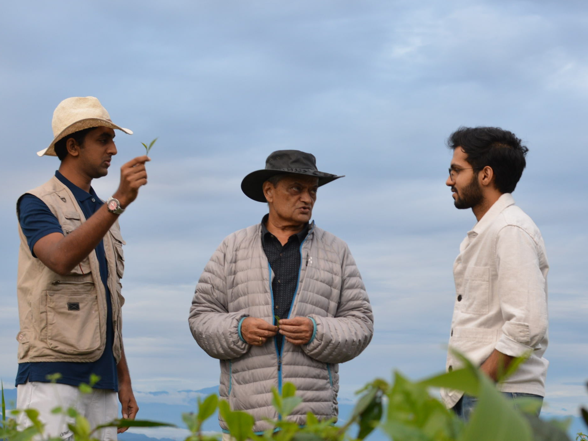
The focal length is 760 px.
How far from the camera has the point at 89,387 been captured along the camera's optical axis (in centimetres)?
103

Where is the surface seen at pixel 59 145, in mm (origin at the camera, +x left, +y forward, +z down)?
(1351, 4523, -432)

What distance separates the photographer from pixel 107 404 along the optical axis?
168 inches

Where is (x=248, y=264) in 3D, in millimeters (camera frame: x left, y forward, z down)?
(280, 4708, 271)

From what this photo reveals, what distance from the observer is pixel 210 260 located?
15.9 feet

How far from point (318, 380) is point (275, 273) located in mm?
713

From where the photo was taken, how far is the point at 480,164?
4446mm

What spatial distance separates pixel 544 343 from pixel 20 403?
2740mm

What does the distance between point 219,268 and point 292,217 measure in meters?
0.56

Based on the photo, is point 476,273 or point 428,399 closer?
point 428,399

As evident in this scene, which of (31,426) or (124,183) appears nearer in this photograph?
(31,426)

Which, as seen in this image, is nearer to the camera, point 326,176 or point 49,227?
point 49,227

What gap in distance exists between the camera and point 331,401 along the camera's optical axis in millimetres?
4529

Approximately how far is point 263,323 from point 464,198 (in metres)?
1.39

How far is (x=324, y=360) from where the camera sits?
14.5 feet

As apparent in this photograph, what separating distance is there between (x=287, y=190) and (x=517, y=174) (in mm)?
1415

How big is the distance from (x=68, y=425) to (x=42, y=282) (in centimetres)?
330

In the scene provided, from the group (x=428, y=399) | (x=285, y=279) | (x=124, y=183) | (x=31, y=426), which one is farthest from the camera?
(x=285, y=279)

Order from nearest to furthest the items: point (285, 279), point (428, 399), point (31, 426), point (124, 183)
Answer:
point (428, 399) → point (31, 426) → point (124, 183) → point (285, 279)

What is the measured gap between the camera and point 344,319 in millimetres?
4523

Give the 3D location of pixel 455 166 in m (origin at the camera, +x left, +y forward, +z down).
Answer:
(-0.98, 4.56, -0.32)

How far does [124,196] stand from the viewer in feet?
12.6

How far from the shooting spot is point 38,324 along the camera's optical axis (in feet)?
13.2
